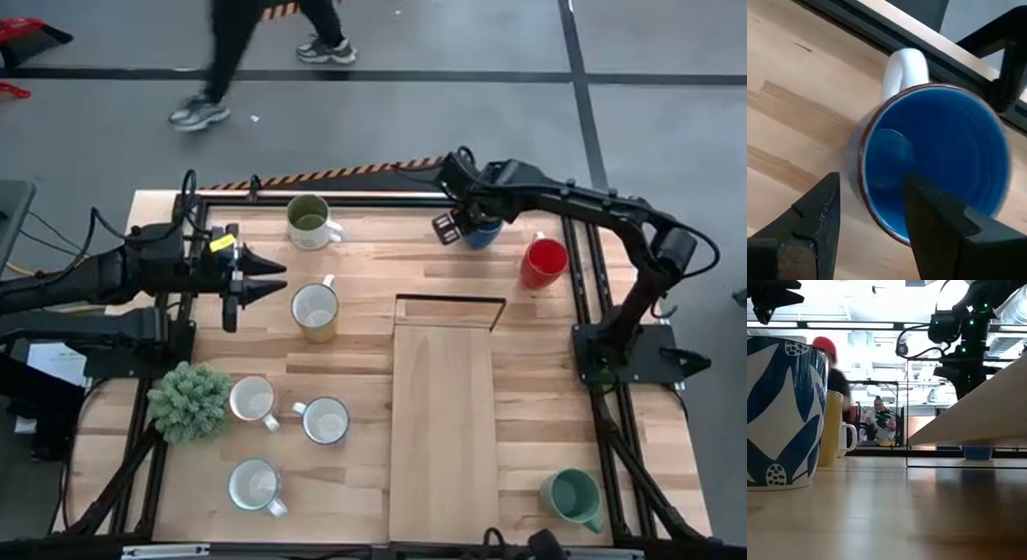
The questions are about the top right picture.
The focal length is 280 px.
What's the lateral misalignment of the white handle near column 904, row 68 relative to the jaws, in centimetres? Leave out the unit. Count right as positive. 2.4
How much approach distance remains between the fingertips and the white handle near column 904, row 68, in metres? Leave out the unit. 0.074
